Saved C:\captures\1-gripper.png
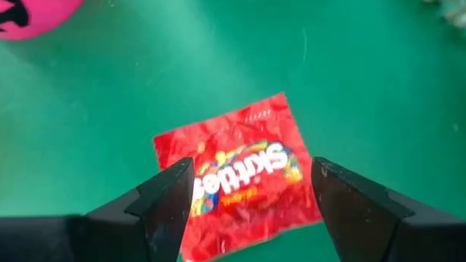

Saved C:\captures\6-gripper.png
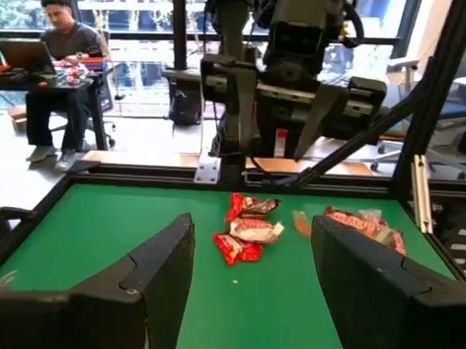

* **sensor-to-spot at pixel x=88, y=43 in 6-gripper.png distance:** 2140 millimetres
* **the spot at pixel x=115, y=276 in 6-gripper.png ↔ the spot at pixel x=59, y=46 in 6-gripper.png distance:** 2522 millimetres
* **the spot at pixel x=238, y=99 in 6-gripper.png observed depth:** 321 millimetres
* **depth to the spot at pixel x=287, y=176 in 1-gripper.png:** 136 millimetres
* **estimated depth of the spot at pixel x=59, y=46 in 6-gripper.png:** 2113 millimetres
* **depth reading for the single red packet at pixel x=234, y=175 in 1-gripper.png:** 139 millimetres
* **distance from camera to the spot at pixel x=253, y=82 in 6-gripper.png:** 315 millimetres
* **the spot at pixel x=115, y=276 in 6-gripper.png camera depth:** 64 millimetres
